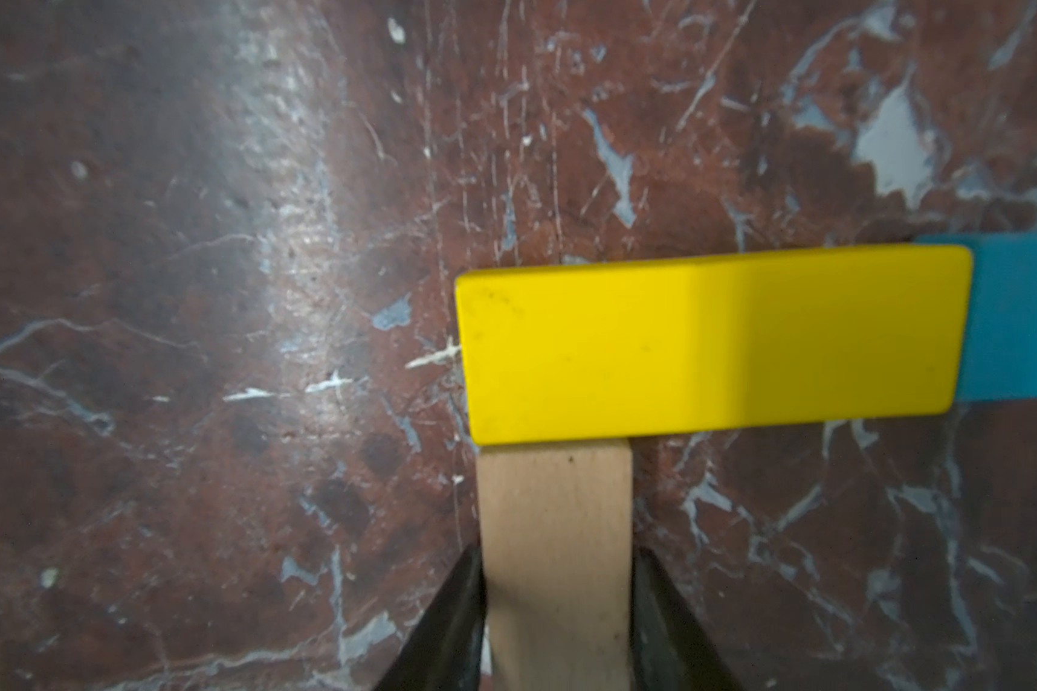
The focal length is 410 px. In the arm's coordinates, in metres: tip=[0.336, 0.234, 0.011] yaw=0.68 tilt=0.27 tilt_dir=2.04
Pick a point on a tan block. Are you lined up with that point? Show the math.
Tan block: pixel (556, 499)
Going straight down, the gripper lands at: (558, 562)
Offset right in the image: about -0.002 m
Offset up in the image: about 0.022 m
Image right, in the arm's axes = (cos(yaw), sin(yaw)) = (cos(0.68), sin(0.68)) = (0.778, 0.629)
Image up, in the arm's axes = (-sin(yaw), cos(yaw)) = (-0.629, 0.778)
Move = offset right * image right + offset up * image up = -0.002 * (0.778, 0.629) + 0.022 * (-0.629, 0.778) = (-0.015, 0.016) m
Target = tip + move = (0.336, 0.234) + (-0.015, 0.016) = (0.321, 0.250) m
Distance to move = sqrt((-0.015)^2 + 0.016^2) = 0.022 m
Lined up (within 0.02 m)? 0.022 >= 0.02, so no
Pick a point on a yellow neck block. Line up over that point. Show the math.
Yellow neck block: pixel (710, 343)
Going straight down, the gripper lands at: (558, 562)
Offset right in the image: about 0.027 m
Offset up in the image: about 0.052 m
Image right, in the arm's axes = (cos(yaw), sin(yaw)) = (cos(0.68), sin(0.68)) = (0.778, 0.629)
Image up, in the arm's axes = (-sin(yaw), cos(yaw)) = (-0.629, 0.778)
Move = offset right * image right + offset up * image up = 0.027 * (0.778, 0.629) + 0.052 * (-0.629, 0.778) = (-0.012, 0.057) m
Target = tip + move = (0.336, 0.234) + (-0.012, 0.057) = (0.324, 0.291) m
Distance to move = sqrt((-0.012)^2 + 0.057^2) = 0.058 m
Lined up before the move (within 0.02 m)? 0.058 >= 0.02, so no
